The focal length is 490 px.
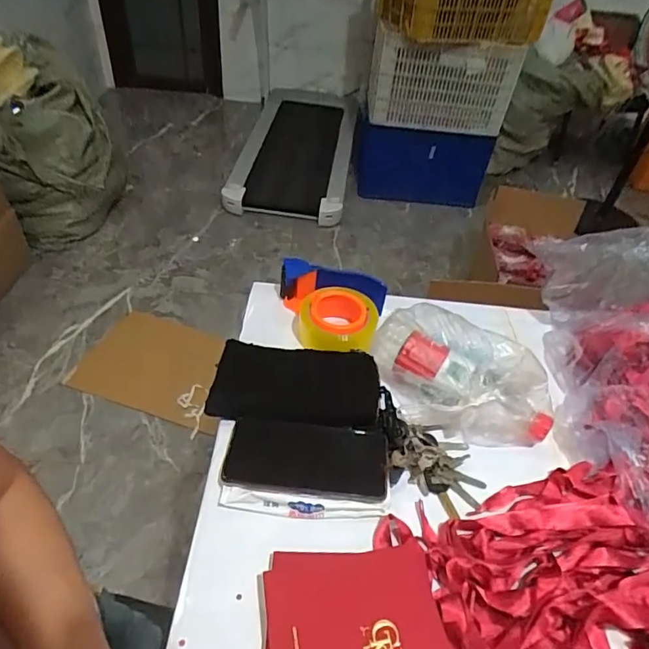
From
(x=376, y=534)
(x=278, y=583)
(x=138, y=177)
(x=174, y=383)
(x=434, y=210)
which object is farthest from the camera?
(x=138, y=177)

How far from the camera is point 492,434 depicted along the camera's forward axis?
0.556 meters

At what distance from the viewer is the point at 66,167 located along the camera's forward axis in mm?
2022

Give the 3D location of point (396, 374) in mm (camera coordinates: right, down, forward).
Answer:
(89, 62, 603)

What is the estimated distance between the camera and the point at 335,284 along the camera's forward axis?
0.683 m

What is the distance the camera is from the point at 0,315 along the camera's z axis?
6.156 feet

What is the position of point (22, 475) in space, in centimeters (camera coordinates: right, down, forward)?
(-23.3, 11.6, 38.0)

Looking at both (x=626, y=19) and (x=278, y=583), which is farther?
(x=626, y=19)

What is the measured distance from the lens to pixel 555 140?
2384 mm

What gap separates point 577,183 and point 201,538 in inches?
103.33

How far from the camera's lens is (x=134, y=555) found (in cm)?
123.8

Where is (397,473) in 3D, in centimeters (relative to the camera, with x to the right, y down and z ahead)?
(7.8, 15.9, 52.1)

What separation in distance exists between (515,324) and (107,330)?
1.427m

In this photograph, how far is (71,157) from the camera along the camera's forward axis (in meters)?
2.019

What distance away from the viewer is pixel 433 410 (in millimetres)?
551

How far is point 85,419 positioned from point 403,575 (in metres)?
1.324

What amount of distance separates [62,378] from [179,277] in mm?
597

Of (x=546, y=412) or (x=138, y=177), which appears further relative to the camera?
(x=138, y=177)

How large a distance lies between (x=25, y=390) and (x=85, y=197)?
905 mm

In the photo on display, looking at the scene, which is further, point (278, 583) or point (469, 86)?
point (469, 86)

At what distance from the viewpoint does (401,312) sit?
2.053 ft

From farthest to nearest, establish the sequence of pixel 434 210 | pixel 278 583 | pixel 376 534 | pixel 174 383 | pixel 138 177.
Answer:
pixel 138 177 → pixel 434 210 → pixel 174 383 → pixel 376 534 → pixel 278 583

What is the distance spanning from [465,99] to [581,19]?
70.8 centimetres
